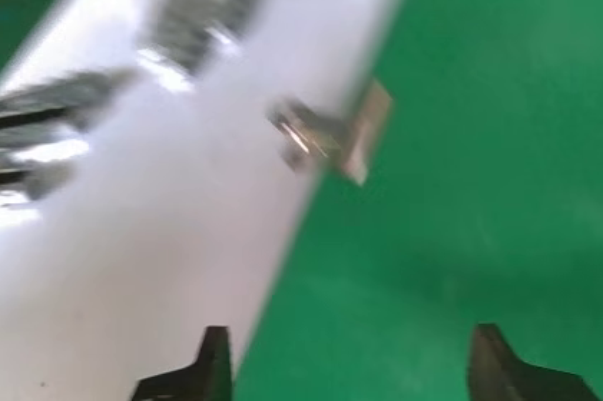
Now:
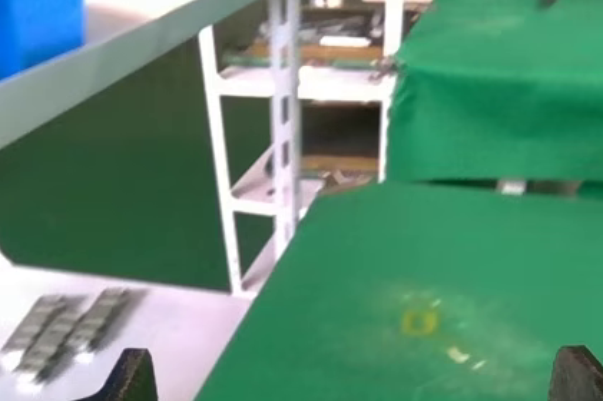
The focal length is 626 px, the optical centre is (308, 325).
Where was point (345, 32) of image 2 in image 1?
out of view
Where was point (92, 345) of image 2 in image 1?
[234, 33]
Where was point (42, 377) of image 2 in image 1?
[188, 72]
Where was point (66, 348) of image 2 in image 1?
[205, 37]
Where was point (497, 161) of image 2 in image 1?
out of view
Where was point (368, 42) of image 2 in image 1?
out of view
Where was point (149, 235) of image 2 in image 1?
out of view
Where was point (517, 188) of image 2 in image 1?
out of view
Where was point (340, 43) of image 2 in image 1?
out of view
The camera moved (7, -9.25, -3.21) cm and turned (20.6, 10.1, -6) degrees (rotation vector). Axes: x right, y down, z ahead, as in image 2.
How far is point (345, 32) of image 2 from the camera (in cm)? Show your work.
Same point in image 1: out of view, so can't triangulate
Estimated depth ~ 153.7 cm
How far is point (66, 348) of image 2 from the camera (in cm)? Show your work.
Same point in image 1: (205, 37)
Lens distortion: small
Corrected for the turn = (205, 37) rotated by (-20.6, -10.1, 6) degrees = (120, 260)
Disparity in y = 260 - 348 = -88 px
Pixels from centre = 260 - 325 = -65 px
Depth = (focal length * move down - pixels from centre * move ahead) / disparity = (626 * (-9.25) - (-65) * (-3.21)) / (-88) = (-5790.5 - 208.65) / (-88) = -5999.15 / (-88) = 68.2 cm
